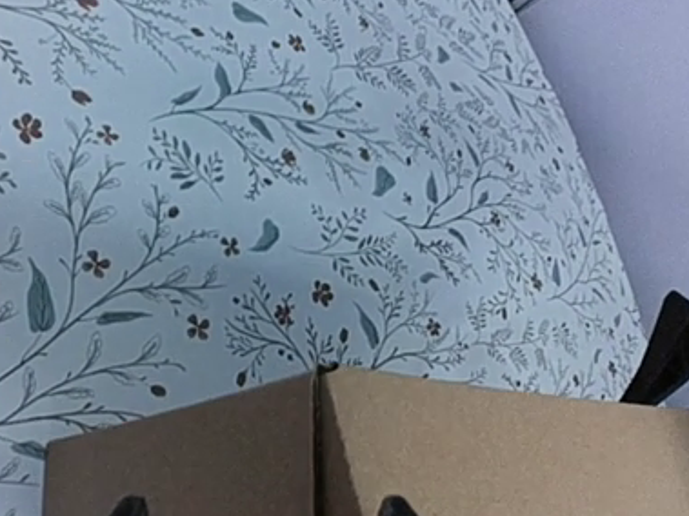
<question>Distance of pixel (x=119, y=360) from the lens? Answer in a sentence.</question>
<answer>In this image, the depth of pixel (x=119, y=360) is roughly 27.6 centimeters.</answer>
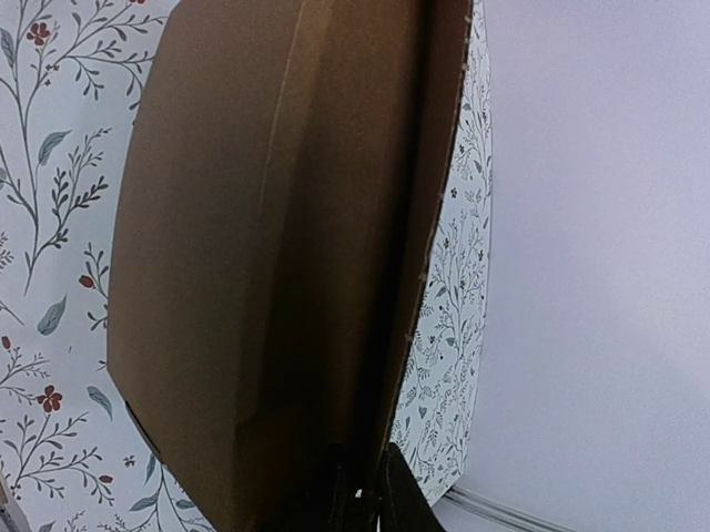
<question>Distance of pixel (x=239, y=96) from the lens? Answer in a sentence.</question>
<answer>In this image, the depth of pixel (x=239, y=96) is roughly 10.1 centimeters.</answer>
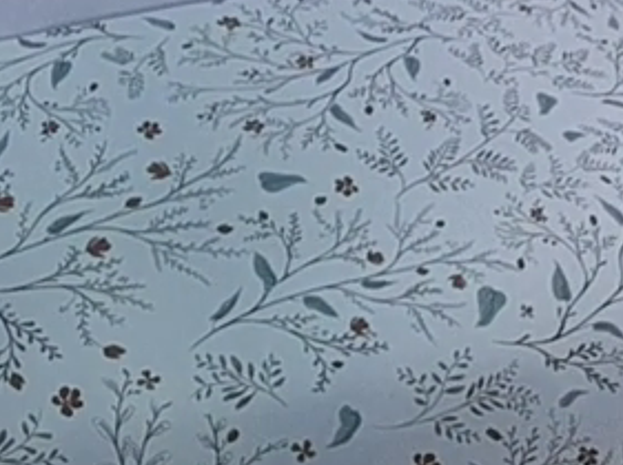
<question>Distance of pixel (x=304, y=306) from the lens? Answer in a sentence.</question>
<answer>In this image, the depth of pixel (x=304, y=306) is roughly 44.9 centimeters.</answer>
